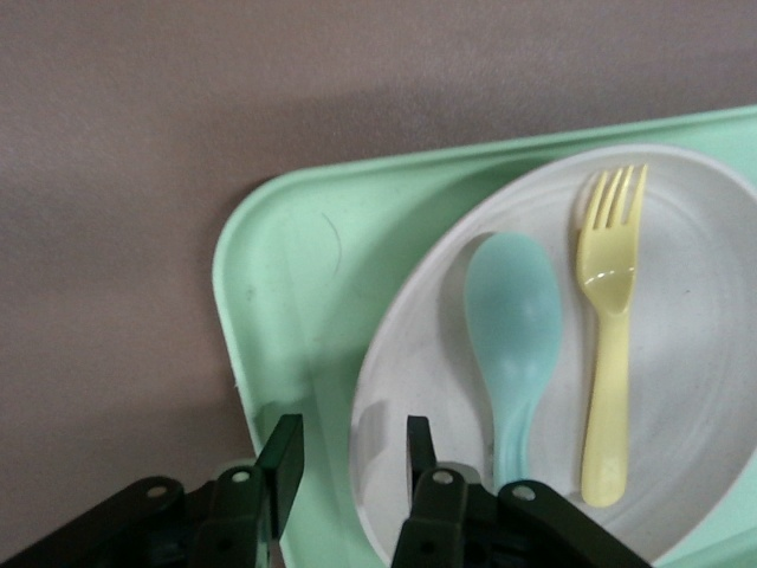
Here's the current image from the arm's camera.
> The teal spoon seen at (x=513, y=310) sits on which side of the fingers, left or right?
That's right.
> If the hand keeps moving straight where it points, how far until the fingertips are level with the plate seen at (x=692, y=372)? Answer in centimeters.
4.0 centimeters.
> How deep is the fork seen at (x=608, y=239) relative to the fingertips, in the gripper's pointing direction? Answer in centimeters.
It's 1.1 centimeters.
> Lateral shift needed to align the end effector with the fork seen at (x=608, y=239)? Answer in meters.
Just about 0.094 meters to the right.
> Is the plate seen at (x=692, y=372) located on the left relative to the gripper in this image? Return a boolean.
False
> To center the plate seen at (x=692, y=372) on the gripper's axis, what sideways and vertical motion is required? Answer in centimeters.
Move 14.8 centimeters to the right and 2.2 centimeters up.
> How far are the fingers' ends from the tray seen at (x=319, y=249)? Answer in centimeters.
Estimated at 7.7 centimeters.
